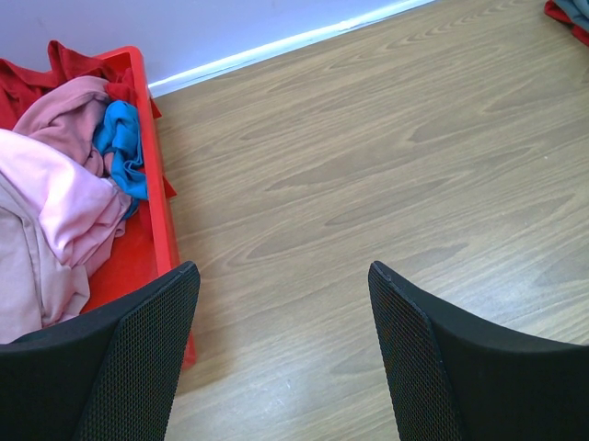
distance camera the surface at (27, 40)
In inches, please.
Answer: 18
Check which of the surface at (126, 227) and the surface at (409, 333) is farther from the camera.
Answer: surface at (126, 227)
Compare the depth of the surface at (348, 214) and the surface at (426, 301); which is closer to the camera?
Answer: surface at (426, 301)
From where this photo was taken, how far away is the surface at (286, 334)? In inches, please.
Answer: 14
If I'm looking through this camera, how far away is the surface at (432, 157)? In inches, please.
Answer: 17
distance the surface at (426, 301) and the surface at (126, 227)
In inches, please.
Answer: 16
